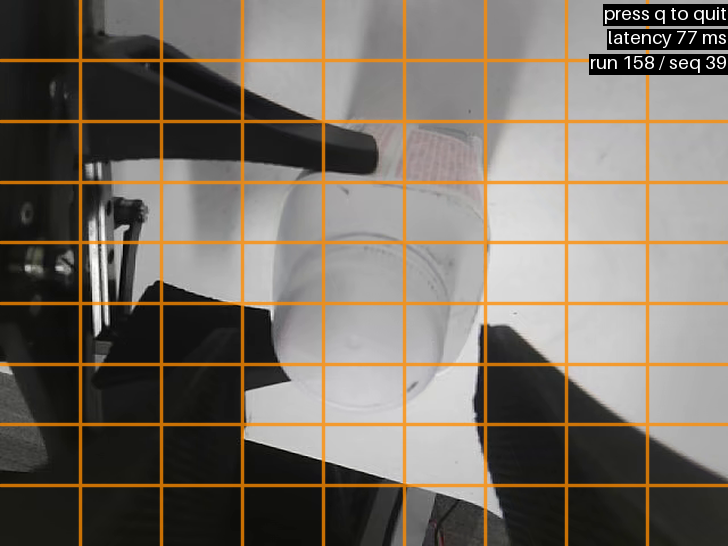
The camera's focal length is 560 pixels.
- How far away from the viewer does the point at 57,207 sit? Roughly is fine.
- About 13 cm
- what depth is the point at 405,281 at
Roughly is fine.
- About 12 cm
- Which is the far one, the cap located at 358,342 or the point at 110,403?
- The point at 110,403
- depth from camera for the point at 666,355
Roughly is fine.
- About 24 cm
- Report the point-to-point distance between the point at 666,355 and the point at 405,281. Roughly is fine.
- About 18 cm
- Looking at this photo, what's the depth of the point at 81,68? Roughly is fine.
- About 12 cm
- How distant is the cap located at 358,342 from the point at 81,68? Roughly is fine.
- About 8 cm
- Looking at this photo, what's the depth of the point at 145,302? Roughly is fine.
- About 18 cm
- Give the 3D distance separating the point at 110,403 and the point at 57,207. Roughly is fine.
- About 5 cm
